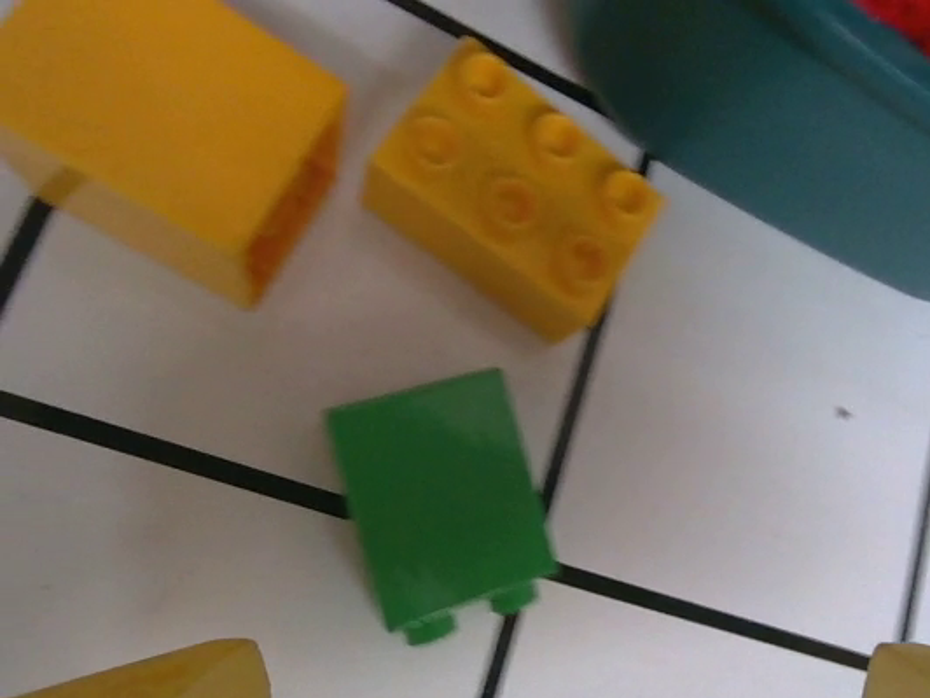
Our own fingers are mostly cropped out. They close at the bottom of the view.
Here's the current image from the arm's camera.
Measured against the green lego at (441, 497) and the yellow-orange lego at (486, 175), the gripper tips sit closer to the green lego.
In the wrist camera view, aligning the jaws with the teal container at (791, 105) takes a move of 1.5 inches to the right and 2.7 inches up.
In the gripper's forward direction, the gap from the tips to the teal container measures 2.3 inches.
